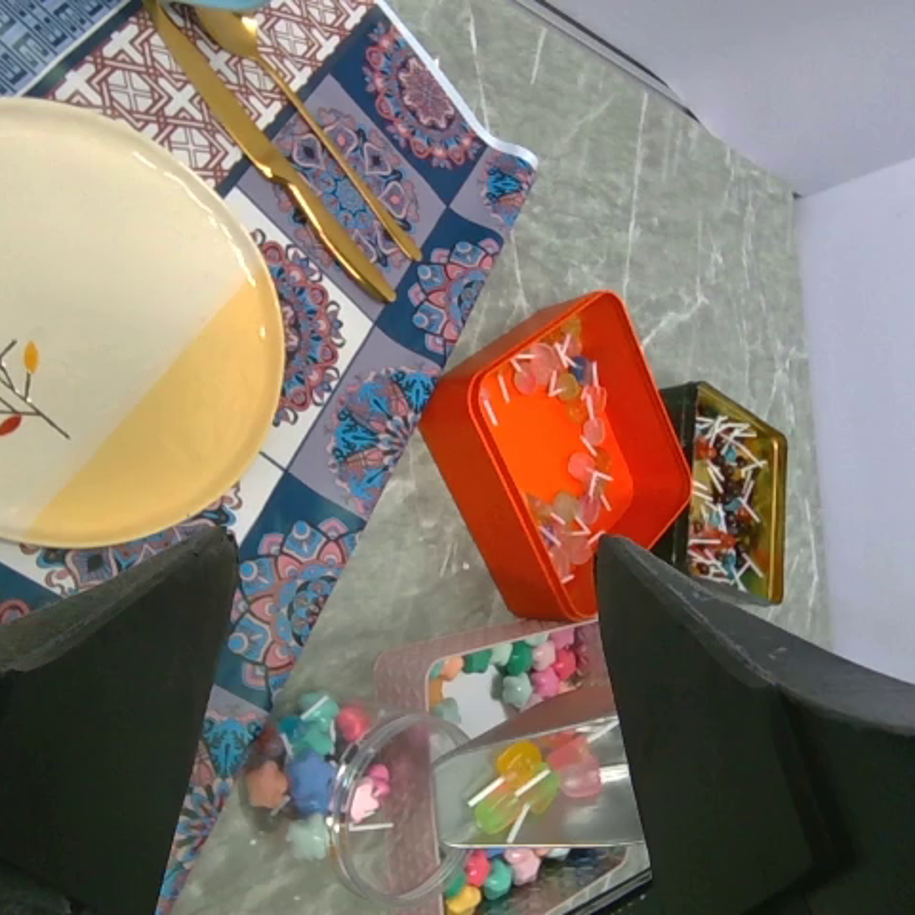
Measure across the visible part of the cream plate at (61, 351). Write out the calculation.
Physical span: about 20.6 cm
Edge pixels: (60, 105), (60, 546)
Apparent span = 546 - 105 = 441 px
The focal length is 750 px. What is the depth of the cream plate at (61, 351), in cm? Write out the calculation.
Distance = focal length * physical span / apparent span = 750 * 20.6 / 441 = 35.0 cm
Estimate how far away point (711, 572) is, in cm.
68.1
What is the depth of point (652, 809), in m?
0.109
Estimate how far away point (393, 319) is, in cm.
48.4
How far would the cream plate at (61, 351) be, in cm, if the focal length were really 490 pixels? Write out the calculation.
Distance = focal length * physical span / apparent span = 490 * 20.6 / 441 = 22.9 cm
